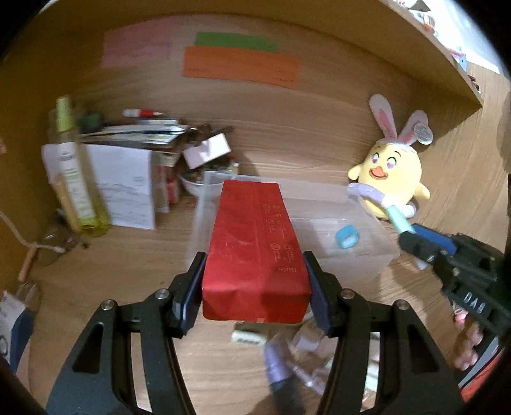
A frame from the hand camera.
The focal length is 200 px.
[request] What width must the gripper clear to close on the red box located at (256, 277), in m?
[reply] ~0.051 m
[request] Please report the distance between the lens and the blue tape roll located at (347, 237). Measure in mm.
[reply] ~289 mm
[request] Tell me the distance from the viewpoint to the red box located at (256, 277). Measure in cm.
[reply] ~9.1 cm
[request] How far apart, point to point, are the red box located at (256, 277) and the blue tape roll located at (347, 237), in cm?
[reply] ~24.7 cm
